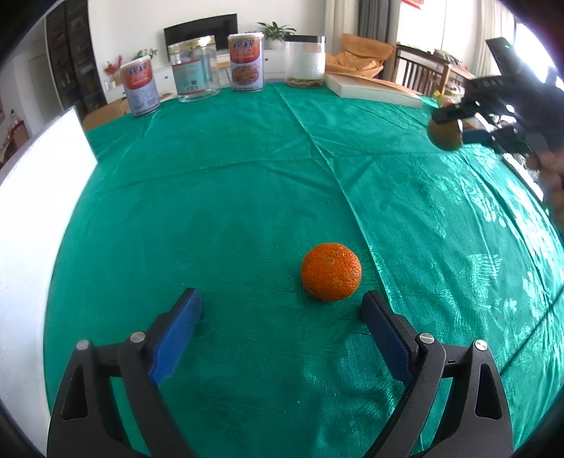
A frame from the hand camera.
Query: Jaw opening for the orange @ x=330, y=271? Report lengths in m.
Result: 0.031 m
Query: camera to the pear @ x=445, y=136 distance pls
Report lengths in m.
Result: 0.162 m
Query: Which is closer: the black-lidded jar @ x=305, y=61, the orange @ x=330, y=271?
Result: the orange
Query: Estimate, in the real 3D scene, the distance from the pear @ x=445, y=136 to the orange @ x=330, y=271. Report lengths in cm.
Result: 20.1 cm
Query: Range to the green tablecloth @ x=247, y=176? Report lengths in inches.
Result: 7.1 in
